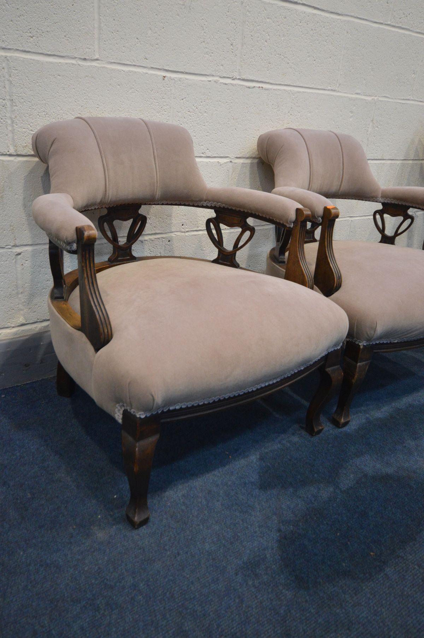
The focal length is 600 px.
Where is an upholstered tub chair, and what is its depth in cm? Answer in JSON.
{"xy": [169, 299], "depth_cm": 119.9}
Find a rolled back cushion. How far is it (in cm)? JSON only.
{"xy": [119, 161], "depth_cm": 145.8}
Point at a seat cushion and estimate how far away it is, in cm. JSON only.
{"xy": [200, 334], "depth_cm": 112.2}
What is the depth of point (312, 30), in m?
1.883
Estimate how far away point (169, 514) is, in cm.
126.2
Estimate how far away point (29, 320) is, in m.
1.681
